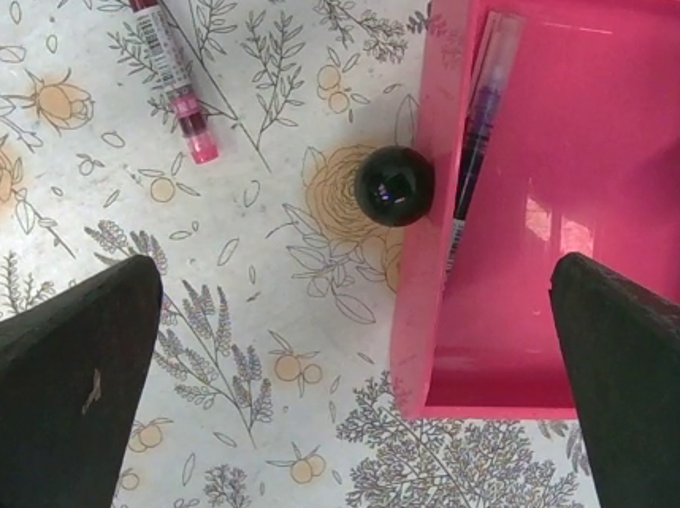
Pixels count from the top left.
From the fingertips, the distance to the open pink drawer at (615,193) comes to 7.3 inches.
